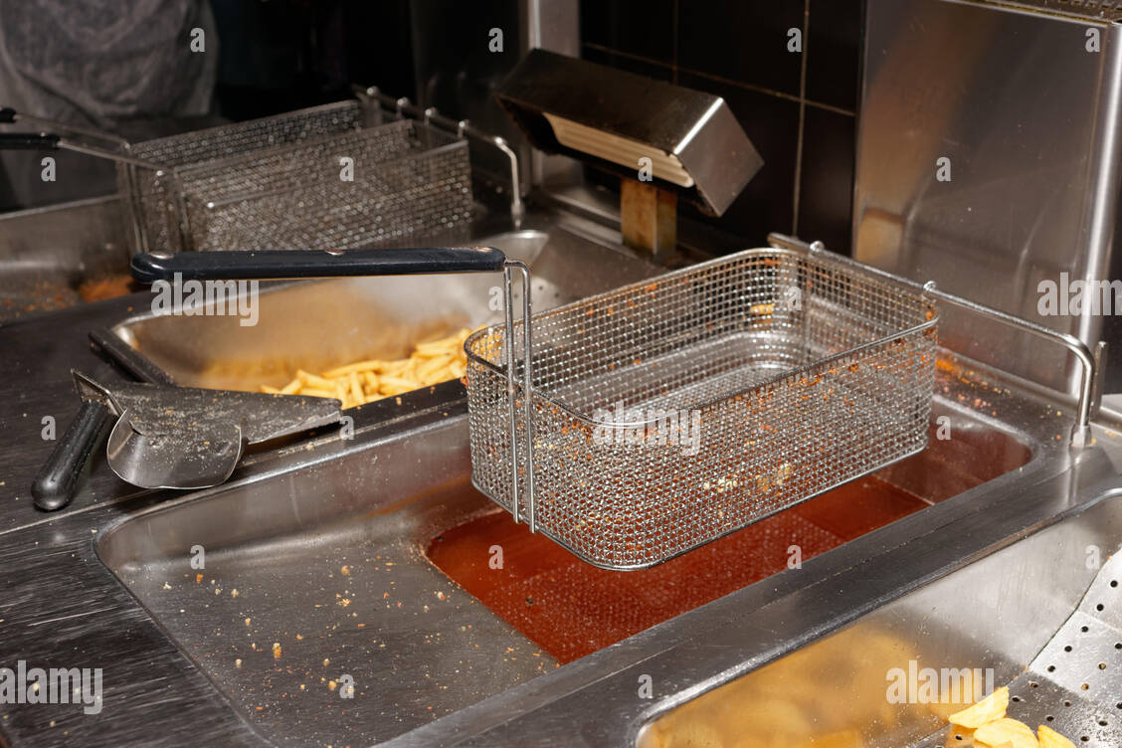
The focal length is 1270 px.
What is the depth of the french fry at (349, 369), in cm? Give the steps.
Edges: (319, 373), (383, 365)
Physical span ≈ 9.0 cm
Span in pixels = √((383 - 319)² + (373 - 365)²) = 64 px
Distance from the camera = focal length × physical span / span in pixels = 1270 × 9.0 / 64 = 178.6 cm
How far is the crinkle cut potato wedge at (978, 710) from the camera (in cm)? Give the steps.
Edges: (949, 722), (1008, 688)
Physical span ≈ 6.3 cm
Span in pixels = √((1008 - 949)² + (722 - 688)²) = 68 px
Distance from the camera = focal length × physical span / span in pixels = 1270 × 6.3 / 68 = 117.7 cm
